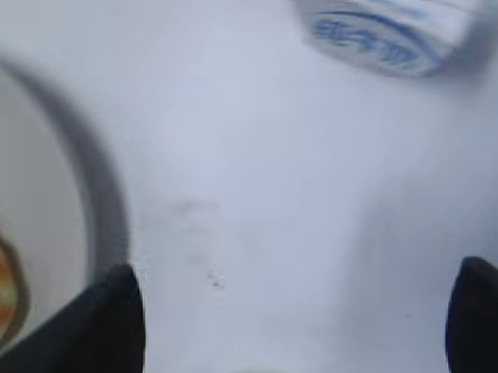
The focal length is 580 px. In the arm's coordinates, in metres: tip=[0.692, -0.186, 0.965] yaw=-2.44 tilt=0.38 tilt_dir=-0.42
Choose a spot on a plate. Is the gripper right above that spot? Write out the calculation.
Plate: pixel (45, 193)
Going straight down, the gripper lands at: (351, 206)
Error right in the image ≈ -0.162 m
Error up in the image ≈ 0.006 m
Image right, in the arm's axes = (cos(yaw), sin(yaw)) = (cos(-2.44), sin(-2.44)) = (-0.764, -0.645)
Image up, in the arm's axes = (-sin(yaw), cos(yaw)) = (0.645, -0.764)
Move = error right × image right + error up × image up = -0.162 × (-0.764, -0.645) + 0.006 × (0.645, -0.764) = (0.128, 0.100) m
Target = tip + move = (0.692, -0.186) + (0.128, 0.100) = (0.820, -0.086) m
Distance to move = √(0.128² + 0.100²) = 0.162 m
Lined up (within 0.02 m)? 0.162 ≥ 0.02, so no
